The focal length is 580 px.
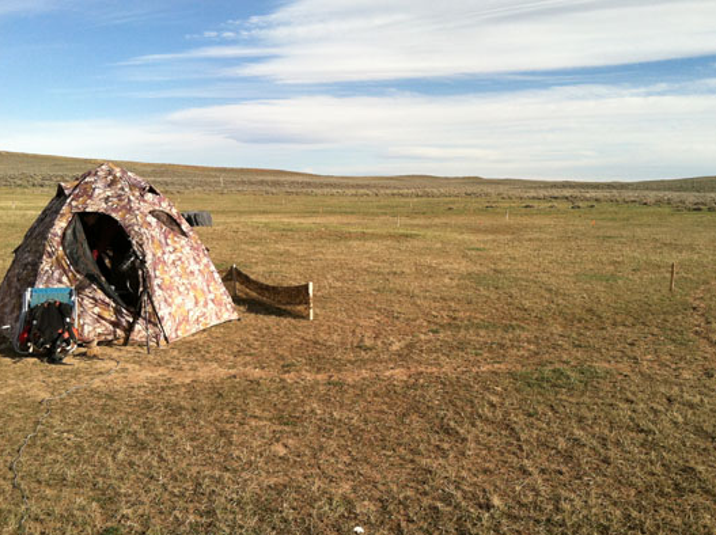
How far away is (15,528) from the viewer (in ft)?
18.6

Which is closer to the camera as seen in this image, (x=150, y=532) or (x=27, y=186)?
(x=150, y=532)

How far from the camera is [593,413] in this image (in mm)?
8405

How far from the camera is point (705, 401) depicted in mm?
8818

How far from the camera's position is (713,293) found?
16883 millimetres

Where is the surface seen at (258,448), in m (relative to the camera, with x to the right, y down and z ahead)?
(-1.24, 2.27, 7.36)

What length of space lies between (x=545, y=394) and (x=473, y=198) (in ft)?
233

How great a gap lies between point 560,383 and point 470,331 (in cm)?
341

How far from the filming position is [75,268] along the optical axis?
1169 centimetres

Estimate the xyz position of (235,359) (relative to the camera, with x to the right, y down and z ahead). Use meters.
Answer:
(-2.29, 1.72, 11.04)

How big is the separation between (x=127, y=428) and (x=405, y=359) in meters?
5.09

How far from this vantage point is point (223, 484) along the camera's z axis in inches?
255

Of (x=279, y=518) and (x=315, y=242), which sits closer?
(x=279, y=518)

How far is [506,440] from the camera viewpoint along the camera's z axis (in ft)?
24.9

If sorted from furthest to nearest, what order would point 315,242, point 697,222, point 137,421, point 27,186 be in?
point 27,186 > point 697,222 > point 315,242 > point 137,421

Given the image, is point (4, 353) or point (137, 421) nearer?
point (137, 421)

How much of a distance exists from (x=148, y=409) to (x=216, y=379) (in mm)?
1477

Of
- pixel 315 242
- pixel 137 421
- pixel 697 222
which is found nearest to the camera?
pixel 137 421

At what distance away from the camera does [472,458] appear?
23.3ft

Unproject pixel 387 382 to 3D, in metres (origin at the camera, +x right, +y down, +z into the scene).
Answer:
(0.50, 1.93, 9.81)

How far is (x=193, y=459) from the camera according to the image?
705cm

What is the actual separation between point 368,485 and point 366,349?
5.23 metres

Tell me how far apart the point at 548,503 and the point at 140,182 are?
1051cm
